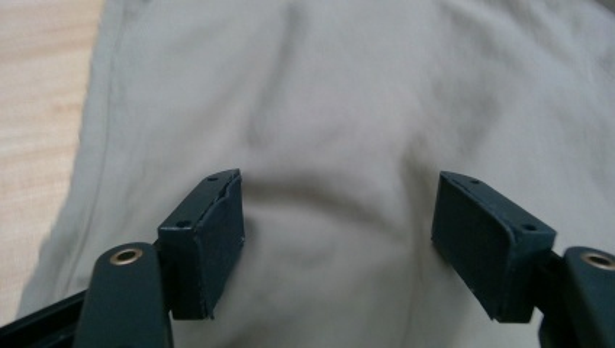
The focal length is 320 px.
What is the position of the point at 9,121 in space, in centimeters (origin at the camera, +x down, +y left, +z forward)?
(-2.3, 12.9, 13.5)

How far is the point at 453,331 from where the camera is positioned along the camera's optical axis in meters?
0.090

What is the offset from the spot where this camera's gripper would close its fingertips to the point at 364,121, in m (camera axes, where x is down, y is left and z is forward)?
(-0.030, -0.014, 0.017)

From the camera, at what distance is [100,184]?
0.343 feet

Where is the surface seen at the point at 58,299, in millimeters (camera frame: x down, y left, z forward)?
(37, 73, 91)

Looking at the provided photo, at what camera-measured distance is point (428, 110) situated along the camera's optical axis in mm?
138

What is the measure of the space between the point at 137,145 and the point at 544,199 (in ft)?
0.498

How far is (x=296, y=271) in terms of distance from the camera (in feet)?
0.306

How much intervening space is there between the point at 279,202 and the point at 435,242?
0.051 m

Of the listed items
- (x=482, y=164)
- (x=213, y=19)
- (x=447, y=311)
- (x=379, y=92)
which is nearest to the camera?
(x=447, y=311)

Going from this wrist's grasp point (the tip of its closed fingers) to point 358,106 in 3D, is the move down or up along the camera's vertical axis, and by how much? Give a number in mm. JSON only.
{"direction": "up", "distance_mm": 37}

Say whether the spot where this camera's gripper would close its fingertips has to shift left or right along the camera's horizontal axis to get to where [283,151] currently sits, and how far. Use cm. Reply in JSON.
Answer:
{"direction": "left", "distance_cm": 1.8}

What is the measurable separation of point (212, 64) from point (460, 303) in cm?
13.8

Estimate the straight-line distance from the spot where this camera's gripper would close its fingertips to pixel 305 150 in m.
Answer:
0.020

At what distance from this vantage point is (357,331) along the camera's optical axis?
8.9 cm

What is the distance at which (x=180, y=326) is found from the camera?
0.087 meters

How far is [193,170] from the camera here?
112 mm

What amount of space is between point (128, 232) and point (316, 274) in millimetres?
60

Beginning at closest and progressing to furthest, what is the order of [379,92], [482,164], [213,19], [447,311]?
[447,311], [482,164], [379,92], [213,19]

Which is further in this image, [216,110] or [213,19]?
[213,19]

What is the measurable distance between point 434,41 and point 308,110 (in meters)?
0.086

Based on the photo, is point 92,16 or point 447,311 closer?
point 447,311

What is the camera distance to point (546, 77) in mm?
151

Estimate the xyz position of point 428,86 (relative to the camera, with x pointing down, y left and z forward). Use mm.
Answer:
(-42, -57, 148)

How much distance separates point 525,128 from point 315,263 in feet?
0.354

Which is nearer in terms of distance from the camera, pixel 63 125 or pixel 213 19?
pixel 63 125

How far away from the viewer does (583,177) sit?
0.122 m
